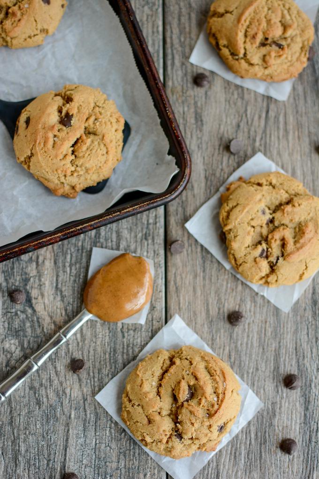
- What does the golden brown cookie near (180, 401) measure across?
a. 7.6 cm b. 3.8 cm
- a
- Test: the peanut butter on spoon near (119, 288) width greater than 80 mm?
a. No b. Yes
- a
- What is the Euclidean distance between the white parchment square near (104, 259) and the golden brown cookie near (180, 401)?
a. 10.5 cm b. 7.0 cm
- a
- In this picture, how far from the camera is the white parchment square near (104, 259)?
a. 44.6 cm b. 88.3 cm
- a
